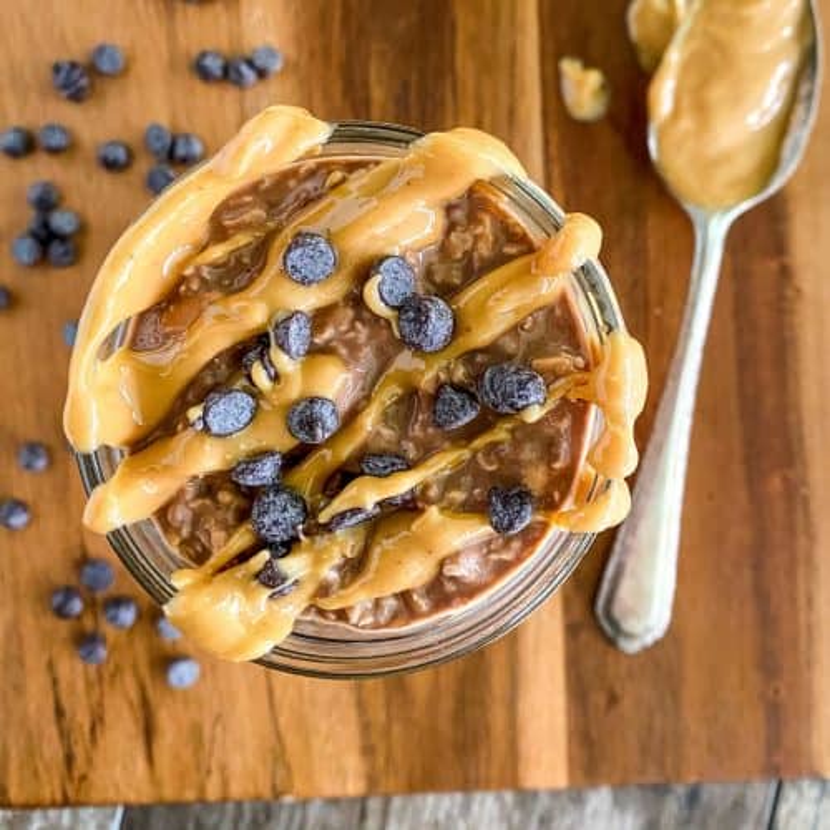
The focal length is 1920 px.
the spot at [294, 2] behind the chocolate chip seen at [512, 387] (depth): 73mm
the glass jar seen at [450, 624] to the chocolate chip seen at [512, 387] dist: 58mm
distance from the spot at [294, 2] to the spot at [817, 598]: 169mm
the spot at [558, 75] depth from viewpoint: 405mm
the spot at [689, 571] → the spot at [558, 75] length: 109mm
